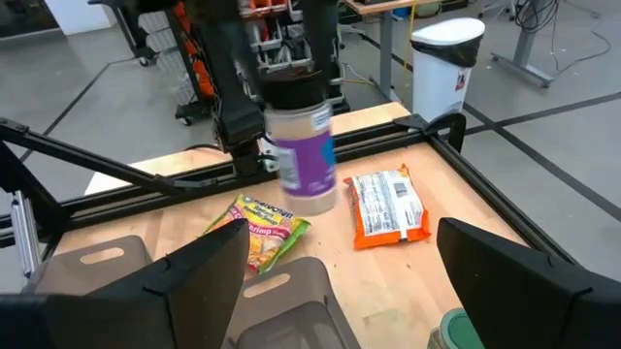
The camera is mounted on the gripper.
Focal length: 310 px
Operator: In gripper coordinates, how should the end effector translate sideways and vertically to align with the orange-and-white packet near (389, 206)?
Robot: 10.8 centimetres to the right / 15.7 centimetres down
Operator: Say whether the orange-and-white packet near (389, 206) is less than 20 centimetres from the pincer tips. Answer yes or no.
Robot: no
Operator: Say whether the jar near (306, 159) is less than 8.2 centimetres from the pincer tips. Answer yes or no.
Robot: no
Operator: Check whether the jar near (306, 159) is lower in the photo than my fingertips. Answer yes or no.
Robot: no
